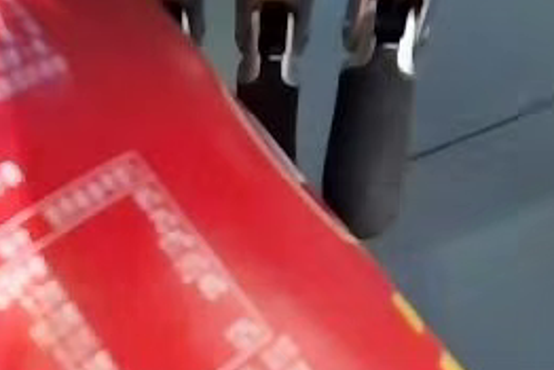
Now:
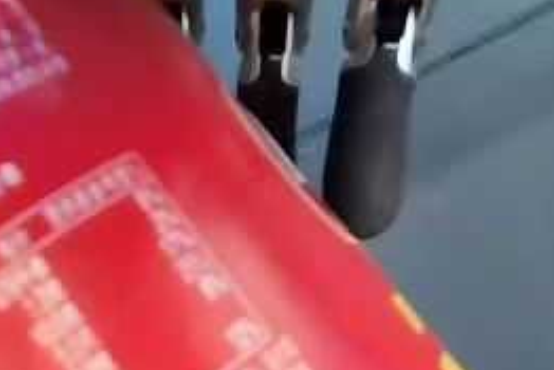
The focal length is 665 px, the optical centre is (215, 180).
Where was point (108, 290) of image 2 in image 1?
moved
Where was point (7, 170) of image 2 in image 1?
moved
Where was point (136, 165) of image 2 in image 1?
moved
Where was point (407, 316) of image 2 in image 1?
on the gripper
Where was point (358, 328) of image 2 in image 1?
on the gripper
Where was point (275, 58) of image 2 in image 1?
on the gripper
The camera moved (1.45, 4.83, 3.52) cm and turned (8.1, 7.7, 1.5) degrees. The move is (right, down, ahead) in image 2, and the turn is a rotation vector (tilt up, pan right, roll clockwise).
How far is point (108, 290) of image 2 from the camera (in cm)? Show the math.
Match in image 1: it moved, so can't triangulate
Depth ≈ 7.2 cm
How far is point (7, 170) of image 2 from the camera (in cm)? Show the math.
Match in image 1: it moved, so can't triangulate
Depth ≈ 7.7 cm
